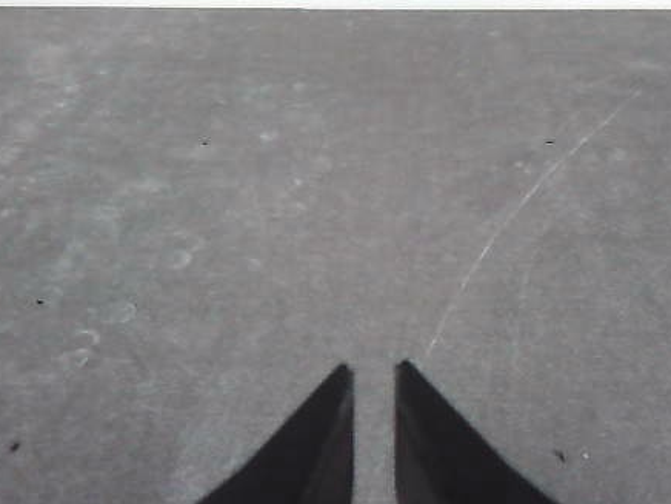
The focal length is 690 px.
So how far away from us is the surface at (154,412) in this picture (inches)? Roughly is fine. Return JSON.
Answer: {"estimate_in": 11}
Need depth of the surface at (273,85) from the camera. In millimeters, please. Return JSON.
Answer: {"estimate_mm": 525}
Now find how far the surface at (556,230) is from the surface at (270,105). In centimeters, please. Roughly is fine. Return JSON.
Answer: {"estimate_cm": 23}
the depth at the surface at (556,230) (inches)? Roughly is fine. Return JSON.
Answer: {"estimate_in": 14}
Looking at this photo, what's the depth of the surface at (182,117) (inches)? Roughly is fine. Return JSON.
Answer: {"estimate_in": 19}
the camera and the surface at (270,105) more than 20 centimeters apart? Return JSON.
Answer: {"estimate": true}
